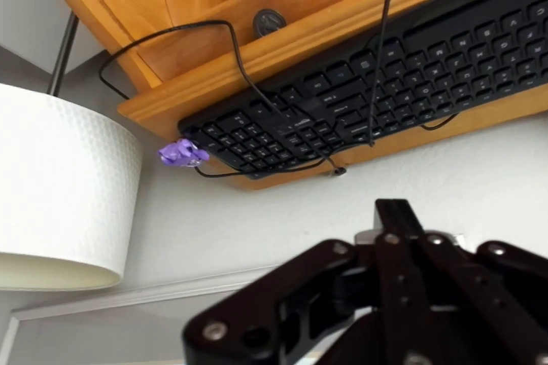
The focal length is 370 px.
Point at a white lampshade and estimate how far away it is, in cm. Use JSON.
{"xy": [56, 187], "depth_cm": 49.1}
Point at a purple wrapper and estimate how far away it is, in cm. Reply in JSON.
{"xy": [182, 153], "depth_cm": 41.1}
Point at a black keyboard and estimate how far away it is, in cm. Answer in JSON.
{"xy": [350, 96], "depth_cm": 35.8}
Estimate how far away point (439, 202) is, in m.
0.488
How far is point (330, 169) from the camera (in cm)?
53.5
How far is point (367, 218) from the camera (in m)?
0.525
